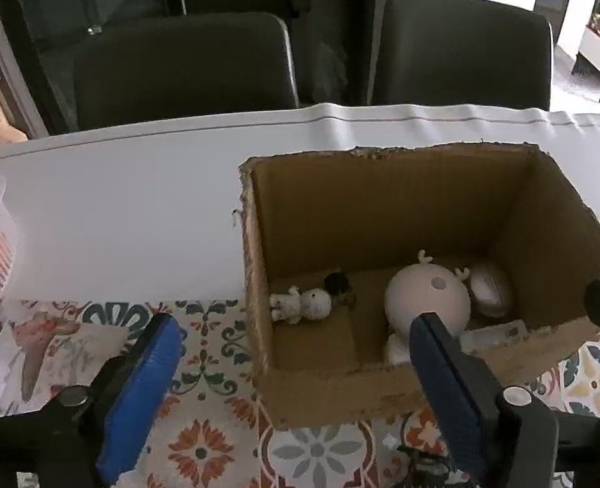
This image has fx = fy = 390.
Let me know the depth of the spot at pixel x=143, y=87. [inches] About 21.3 in.
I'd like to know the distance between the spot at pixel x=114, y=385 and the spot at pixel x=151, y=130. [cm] About 50.8 cm.
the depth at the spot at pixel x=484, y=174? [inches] About 11.0 in.
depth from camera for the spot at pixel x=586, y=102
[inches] About 74.8 in.
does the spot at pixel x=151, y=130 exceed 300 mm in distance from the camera Yes.
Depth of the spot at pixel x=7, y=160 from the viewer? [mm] About 498 mm.
